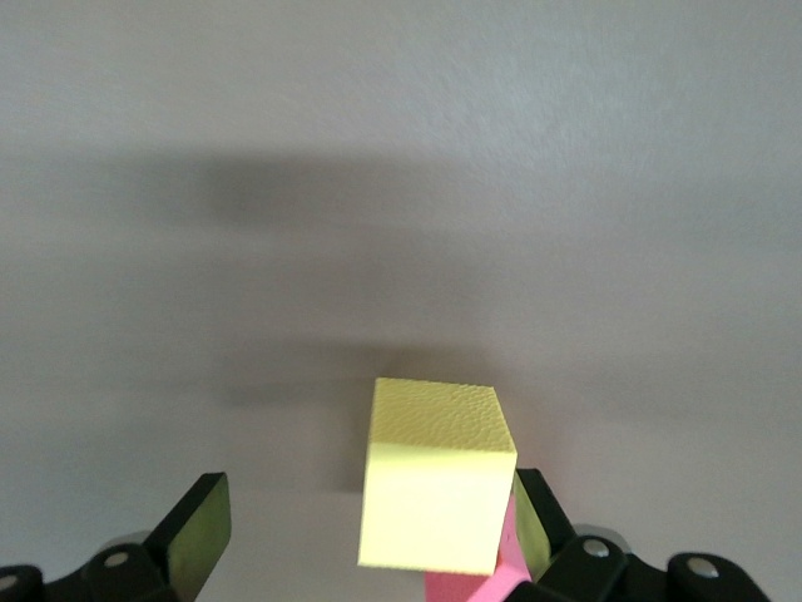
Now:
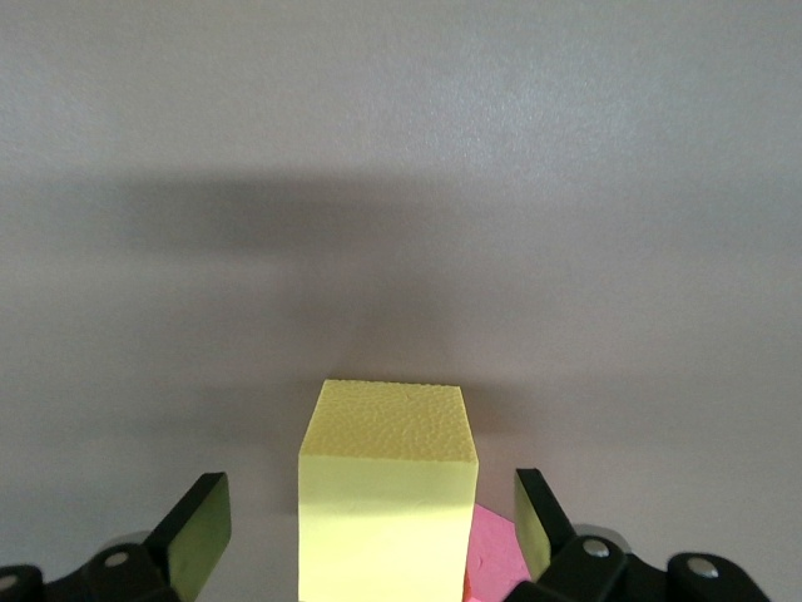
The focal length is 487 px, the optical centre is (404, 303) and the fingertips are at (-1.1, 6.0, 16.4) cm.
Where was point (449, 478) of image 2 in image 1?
[494, 465]
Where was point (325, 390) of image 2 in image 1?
[379, 387]
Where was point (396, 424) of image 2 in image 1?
[445, 419]
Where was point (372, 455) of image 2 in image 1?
[429, 445]
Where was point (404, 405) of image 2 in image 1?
[448, 402]
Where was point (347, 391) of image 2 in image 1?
[399, 389]
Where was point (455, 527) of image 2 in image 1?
[496, 504]
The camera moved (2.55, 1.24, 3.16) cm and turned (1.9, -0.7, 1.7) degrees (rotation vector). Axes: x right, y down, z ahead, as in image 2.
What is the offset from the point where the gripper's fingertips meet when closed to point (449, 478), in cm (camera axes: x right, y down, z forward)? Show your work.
Match in image 1: (494, 465)
Lens distortion: small
Without the rotation = (494, 465) rotated by (-1.9, 0.7, -1.7) degrees = (506, 481)
Parallax in x = 506 - 449 = 57 px
Pixels from centre = 506 - 404 = 102 px
Depth = (focal length × move right - pixels from centre × move ahead) / parallax = (487 × 2.55 - 102 × 3.16) / 57 = (1241.85 - 322.32) / 57 = 919.53 / 57 = 16.1 cm
Right of the camera = (x - centre x) × depth / focal length = (449 - 404) × 16.1 / 487 = 1.5 cm
Down from the camera = (y - centre y) × depth / focal length = (478 - 303) × 16.1 / 487 = 5.8 cm
Offset = (right, down, depth) - fingertips = (1.5, 5.8, 16.1) - (-1.1, 6.0, 16.4) = (2.6, -0.2, -0.3) cm
Between the fingers? maybe
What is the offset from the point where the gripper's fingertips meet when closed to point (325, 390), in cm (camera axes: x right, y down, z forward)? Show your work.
Match in image 1: (379, 387)
Lens distortion: small
Without the rotation = (379, 387) rotated by (-1.9, 0.7, -1.7) degrees = (388, 404)
Parallax in x = 388 - 325 = 63 px
Pixels from centre = 388 - 404 = -16 px
Depth = (focal length × move right - pixels from centre × move ahead) / parallax = (487 × 2.55 - (-16) × 3.16) / 63 = (1241.85 - (-50.56)) / 63 = 1292.41 / 63 = 20.5 cm
Right of the camera = (x - centre x) × depth / focal length = (325 - 404) × 20.5 / 487 = -3.3 cm
Down from the camera = (y - centre y) × depth / focal length = (390 - 303) × 20.5 / 487 = 3.7 cm
Offset = (right, down, depth) - fingertips = (-3.3, 3.7, 20.5) - (-1.1, 6.0, 16.4) = (-2.2, -2.3, 4.1) cm
Between the fingers? no
